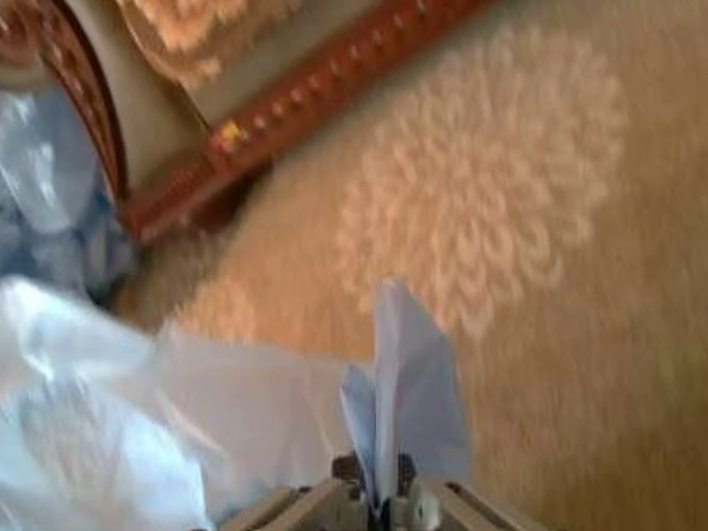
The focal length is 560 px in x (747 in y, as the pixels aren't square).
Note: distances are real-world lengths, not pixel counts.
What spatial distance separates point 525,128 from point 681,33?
8.08 inches

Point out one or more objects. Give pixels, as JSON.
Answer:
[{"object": "bag", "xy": [39, 484]}]

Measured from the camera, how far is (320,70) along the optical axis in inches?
36.40

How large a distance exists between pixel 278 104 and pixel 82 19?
1.076ft

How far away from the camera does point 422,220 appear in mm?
838

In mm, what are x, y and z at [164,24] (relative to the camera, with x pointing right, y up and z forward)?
(-279, 265, 811)

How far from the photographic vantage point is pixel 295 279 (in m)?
0.95

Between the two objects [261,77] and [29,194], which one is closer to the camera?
[261,77]

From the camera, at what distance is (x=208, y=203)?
3.748ft

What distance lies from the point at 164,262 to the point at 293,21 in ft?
1.89

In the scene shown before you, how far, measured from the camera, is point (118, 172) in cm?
105.2

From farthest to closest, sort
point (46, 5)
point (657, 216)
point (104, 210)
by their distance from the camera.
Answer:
point (104, 210), point (46, 5), point (657, 216)

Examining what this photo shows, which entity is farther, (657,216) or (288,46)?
(288,46)

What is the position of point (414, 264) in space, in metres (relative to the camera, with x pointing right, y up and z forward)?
(0.086, 0.000, 0.807)

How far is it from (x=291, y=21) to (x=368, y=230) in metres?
0.28

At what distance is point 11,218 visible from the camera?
1211 millimetres

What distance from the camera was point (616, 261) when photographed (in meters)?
0.63

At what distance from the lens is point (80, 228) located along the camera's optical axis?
1209 millimetres
